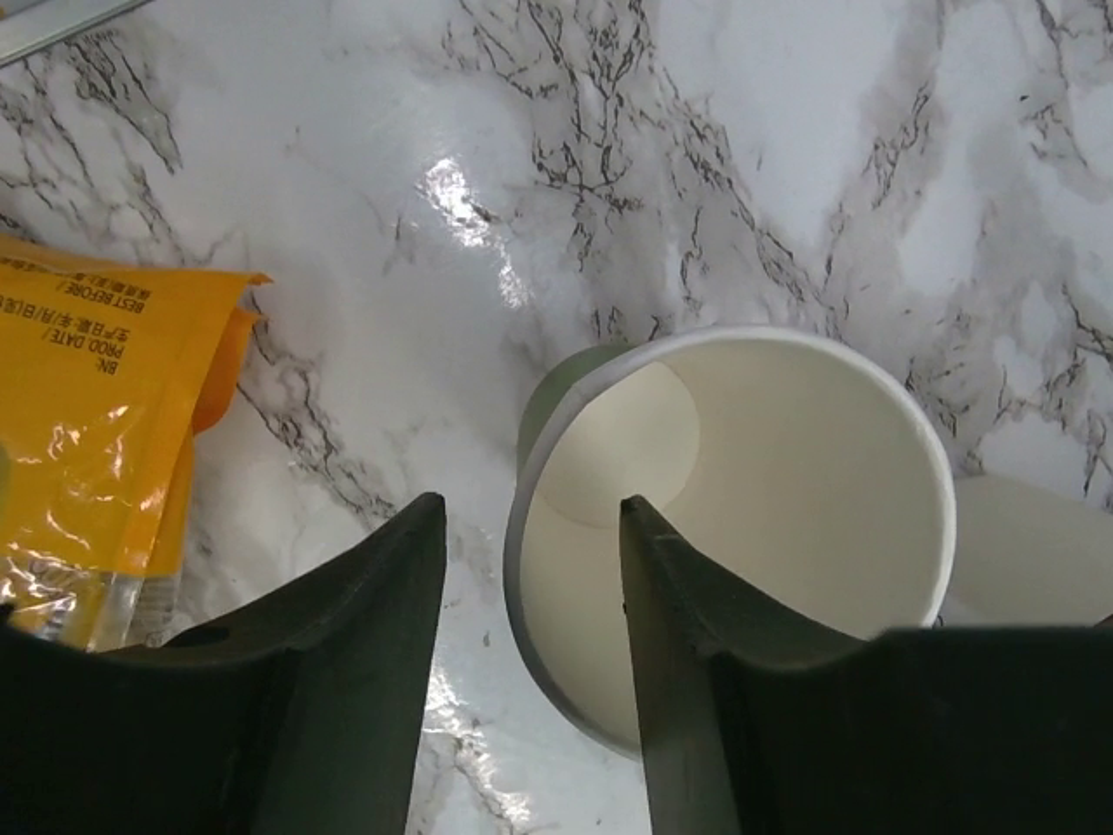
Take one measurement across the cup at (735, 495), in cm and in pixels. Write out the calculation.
Real size ≈ 8.4 cm
Endpoints: (507, 594), (924, 415)
Size in the image = √((924 - 507)² + (594 - 415)²) = 454 px
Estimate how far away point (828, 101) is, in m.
0.22
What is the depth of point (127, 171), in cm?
19.4
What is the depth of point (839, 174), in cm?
22.8
